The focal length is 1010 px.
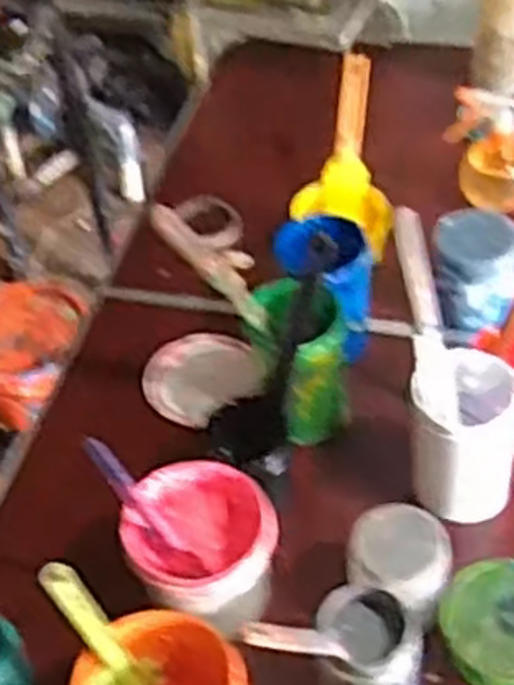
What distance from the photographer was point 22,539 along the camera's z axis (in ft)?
3.542

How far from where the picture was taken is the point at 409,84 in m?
1.395

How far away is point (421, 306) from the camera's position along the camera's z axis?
92.1 centimetres

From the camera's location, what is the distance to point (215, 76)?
5.108ft

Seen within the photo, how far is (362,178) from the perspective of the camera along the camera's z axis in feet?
4.080

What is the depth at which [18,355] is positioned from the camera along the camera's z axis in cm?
173.6

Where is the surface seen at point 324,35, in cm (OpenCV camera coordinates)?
(9.9, -44.4, 150.6)

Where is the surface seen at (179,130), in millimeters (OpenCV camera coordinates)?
(-117, -320, 1573)

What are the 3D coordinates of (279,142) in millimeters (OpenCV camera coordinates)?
(33, -281, 1458)

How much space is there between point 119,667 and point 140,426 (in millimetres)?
384

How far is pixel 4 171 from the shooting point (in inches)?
82.77

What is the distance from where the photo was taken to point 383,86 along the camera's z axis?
1390mm

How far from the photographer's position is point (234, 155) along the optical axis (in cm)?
149.8
